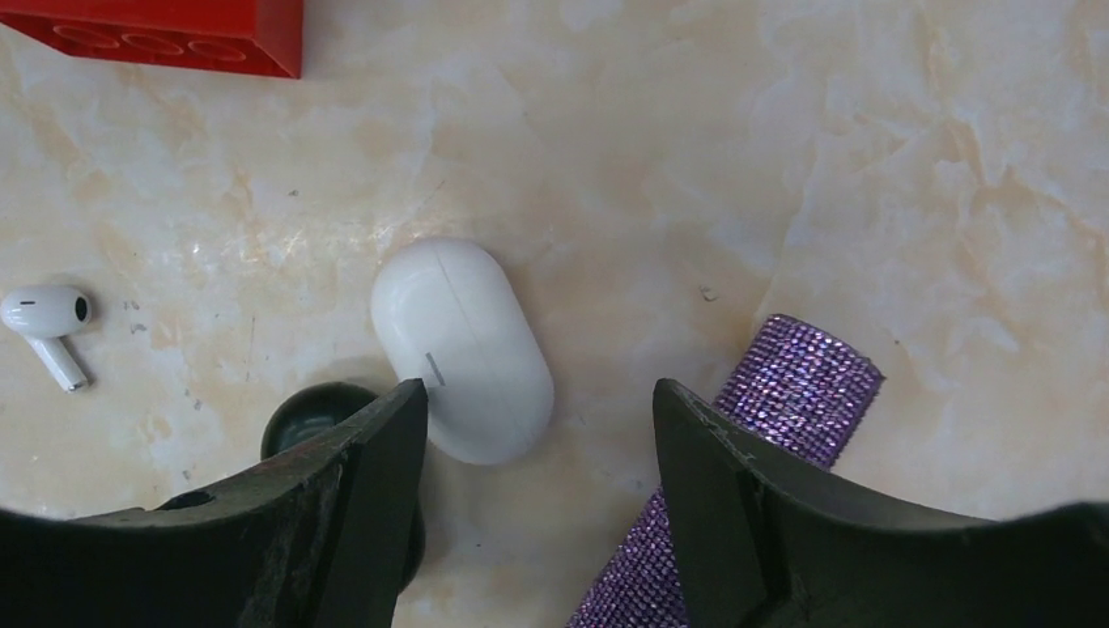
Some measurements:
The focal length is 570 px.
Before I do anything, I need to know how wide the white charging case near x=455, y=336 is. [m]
About 0.036 metres
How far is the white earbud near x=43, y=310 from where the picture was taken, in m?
About 0.154 metres
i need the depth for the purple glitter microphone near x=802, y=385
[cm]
About 15.1 centimetres
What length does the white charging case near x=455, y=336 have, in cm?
About 6.6 centimetres
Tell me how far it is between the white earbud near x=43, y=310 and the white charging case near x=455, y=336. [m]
About 0.114 metres
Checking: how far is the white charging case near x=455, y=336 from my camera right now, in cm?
About 15.1 centimetres
